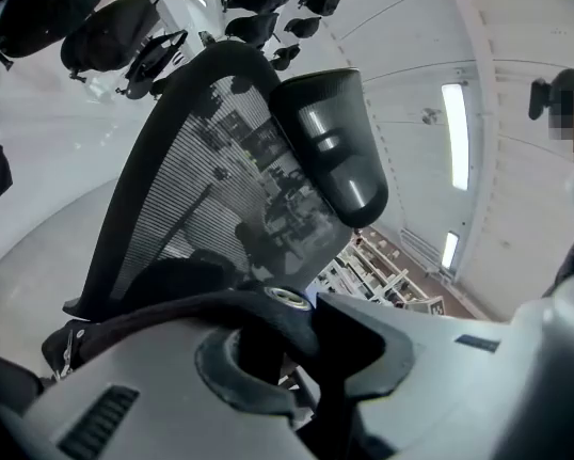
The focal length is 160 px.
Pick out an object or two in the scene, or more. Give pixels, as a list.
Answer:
- metal eyelet (284,297)
- black bag strap (165,316)

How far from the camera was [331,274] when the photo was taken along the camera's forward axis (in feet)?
9.200

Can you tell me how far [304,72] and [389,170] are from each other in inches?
118.27

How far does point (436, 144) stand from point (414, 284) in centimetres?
331.8

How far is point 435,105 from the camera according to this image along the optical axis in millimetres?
1112

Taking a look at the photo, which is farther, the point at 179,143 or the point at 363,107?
the point at 363,107

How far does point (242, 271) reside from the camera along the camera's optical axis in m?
0.306

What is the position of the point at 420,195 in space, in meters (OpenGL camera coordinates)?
(2.696, 0.654, -2.582)

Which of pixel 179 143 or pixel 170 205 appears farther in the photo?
pixel 170 205

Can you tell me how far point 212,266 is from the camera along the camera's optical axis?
259mm

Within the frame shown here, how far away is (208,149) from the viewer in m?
0.183

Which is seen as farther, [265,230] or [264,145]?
[265,230]

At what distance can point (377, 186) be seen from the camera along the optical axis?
13.88 inches

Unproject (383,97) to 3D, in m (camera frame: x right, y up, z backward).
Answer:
(1.434, 1.999, -1.718)

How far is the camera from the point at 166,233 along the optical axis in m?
0.192

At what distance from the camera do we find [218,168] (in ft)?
0.665

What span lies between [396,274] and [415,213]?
5.649 feet

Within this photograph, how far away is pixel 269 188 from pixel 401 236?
16.583ft
